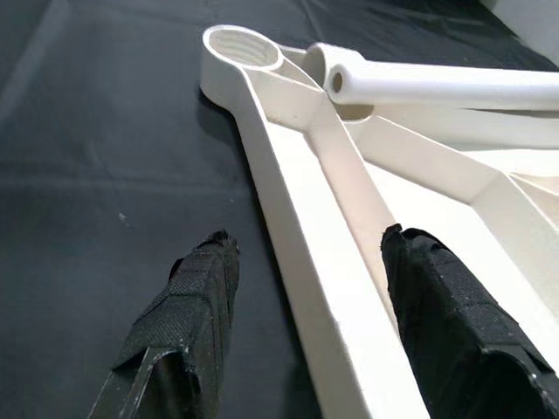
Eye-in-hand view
depth to the spot at pixel x=225, y=326	8.5 cm
lens-to-spot at pixel x=44, y=330 distance	13.0 cm
the spot at pixel x=433, y=209 depth (from camera)	25.0 cm
